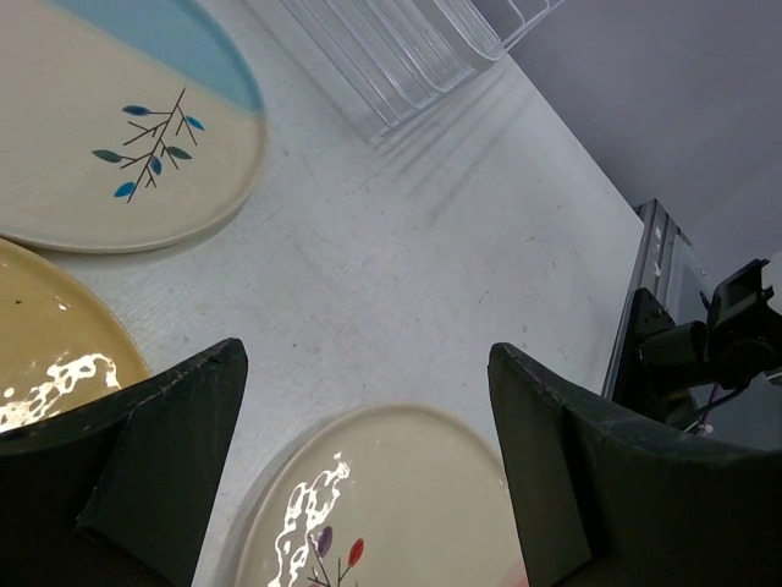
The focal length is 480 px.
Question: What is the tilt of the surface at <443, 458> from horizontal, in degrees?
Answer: 3

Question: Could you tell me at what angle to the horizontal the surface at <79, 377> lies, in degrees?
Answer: 10

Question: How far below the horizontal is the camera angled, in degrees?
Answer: 48

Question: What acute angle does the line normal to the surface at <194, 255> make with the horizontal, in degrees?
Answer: 90

